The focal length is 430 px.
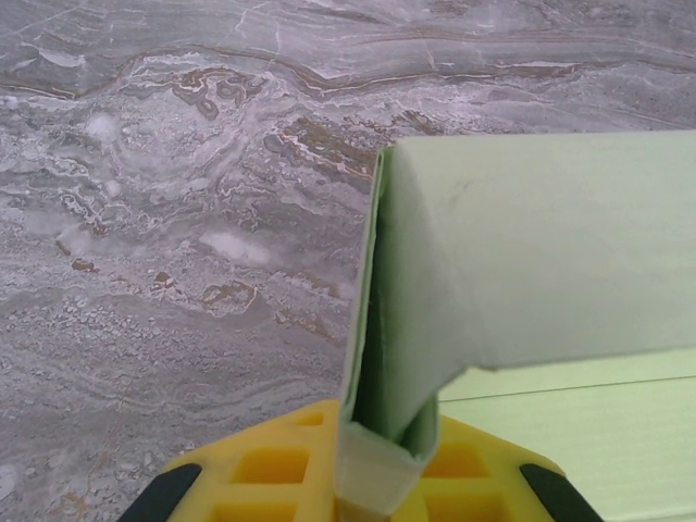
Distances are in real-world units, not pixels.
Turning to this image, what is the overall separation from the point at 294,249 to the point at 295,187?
39 millimetres

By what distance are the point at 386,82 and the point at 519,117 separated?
0.089 metres

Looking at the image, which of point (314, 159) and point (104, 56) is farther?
point (104, 56)

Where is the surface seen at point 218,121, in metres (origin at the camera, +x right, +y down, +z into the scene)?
(-0.076, -0.079, 0.240)

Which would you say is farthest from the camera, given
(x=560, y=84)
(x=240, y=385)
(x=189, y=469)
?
(x=560, y=84)

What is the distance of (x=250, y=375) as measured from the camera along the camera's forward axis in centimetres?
16.4

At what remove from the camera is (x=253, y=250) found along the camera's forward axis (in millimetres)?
195

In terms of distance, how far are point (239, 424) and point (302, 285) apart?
6.2cm

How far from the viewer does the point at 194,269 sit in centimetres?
18.7

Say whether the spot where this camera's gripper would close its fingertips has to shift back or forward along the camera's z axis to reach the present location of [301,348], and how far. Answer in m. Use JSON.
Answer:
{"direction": "forward", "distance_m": 0.079}

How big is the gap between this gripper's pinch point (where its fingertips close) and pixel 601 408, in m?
0.091

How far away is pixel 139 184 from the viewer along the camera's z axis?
210 mm

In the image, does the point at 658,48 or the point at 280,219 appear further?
the point at 658,48

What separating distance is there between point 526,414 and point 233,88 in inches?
9.25

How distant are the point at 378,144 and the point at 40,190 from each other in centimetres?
17.2

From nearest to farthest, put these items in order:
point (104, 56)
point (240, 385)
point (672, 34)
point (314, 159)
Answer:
1. point (240, 385)
2. point (314, 159)
3. point (104, 56)
4. point (672, 34)

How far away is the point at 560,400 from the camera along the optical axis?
5.40 inches

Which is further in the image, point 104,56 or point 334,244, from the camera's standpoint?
point 104,56

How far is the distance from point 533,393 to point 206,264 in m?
0.140

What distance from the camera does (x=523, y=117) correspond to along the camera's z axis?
0.896 ft

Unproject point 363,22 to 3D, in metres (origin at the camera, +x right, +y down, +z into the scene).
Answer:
(0.008, -0.180, 0.318)

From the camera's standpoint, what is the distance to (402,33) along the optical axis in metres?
0.315

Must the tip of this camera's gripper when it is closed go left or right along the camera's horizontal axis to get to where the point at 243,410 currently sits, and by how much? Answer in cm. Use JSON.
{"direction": "left", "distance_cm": 4.2}

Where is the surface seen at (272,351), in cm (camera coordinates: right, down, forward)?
(-3.2, 3.6, 17.0)

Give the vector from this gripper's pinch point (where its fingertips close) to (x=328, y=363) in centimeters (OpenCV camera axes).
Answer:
(-1.1, 0.6, 7.7)

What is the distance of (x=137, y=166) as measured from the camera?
0.706 feet

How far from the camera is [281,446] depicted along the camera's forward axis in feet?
0.230
